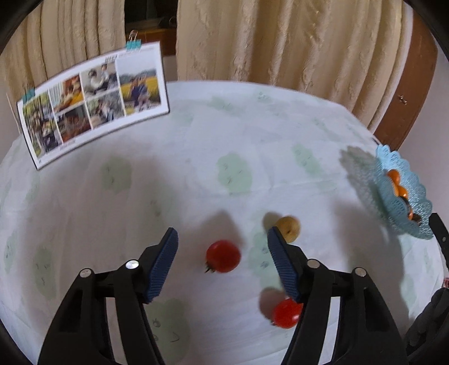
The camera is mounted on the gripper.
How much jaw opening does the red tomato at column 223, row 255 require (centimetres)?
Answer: 2.9
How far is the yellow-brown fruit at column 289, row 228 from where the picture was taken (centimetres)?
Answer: 14.9
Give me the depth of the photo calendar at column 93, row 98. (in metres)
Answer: 0.197
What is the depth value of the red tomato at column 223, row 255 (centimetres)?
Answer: 12.8
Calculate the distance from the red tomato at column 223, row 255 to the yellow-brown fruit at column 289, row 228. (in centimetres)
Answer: 6.6
